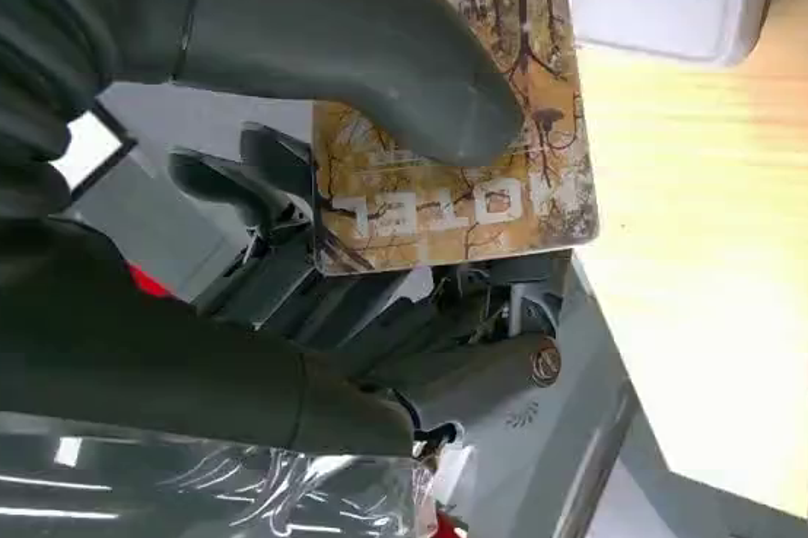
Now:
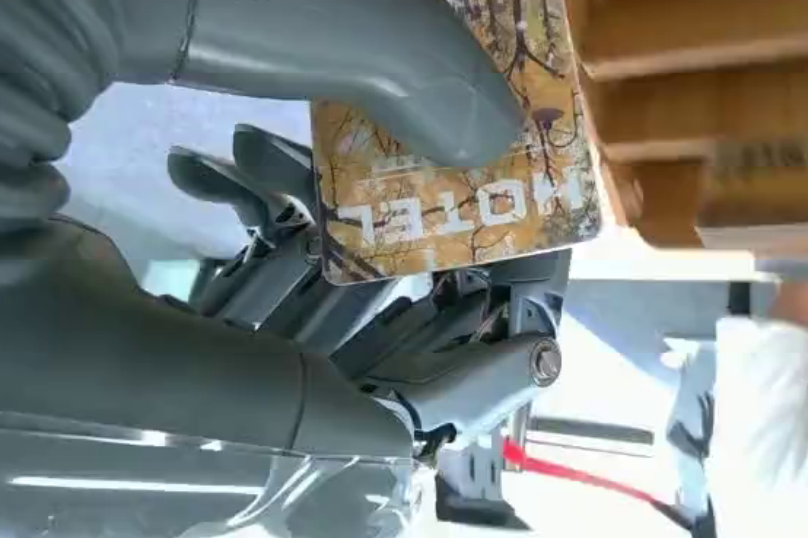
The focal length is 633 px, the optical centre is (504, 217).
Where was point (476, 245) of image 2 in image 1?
moved
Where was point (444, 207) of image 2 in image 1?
moved
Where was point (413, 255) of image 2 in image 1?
moved
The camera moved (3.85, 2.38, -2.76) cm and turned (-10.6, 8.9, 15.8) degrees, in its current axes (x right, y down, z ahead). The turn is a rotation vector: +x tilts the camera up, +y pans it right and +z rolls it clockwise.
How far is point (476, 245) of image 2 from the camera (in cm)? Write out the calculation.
Match in image 1: it moved, so can't triangulate
Depth by eye ≈ 12.0 cm
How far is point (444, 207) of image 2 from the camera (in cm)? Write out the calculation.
Match in image 1: it moved, so can't triangulate
Depth by eye ≈ 12.0 cm
